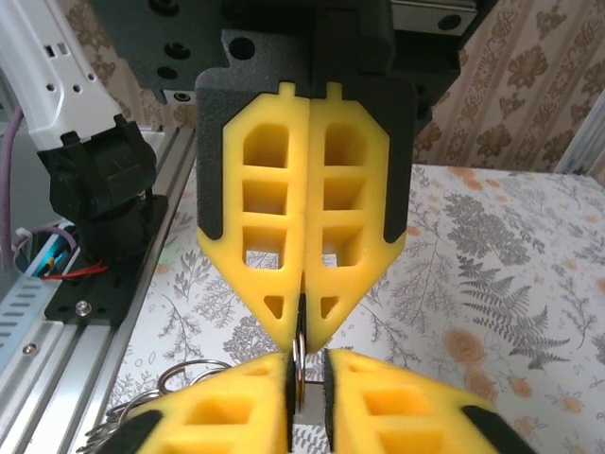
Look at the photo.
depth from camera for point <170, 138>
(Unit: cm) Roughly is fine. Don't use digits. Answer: Sixty-three centimetres
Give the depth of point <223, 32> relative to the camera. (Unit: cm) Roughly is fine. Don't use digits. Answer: Nine centimetres
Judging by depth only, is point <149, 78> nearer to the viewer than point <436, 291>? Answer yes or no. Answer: Yes
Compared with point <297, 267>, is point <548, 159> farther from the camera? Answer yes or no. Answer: Yes
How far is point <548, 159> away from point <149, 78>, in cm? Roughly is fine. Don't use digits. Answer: Eighty-three centimetres
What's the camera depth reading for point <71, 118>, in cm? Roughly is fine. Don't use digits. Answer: Thirty centimetres
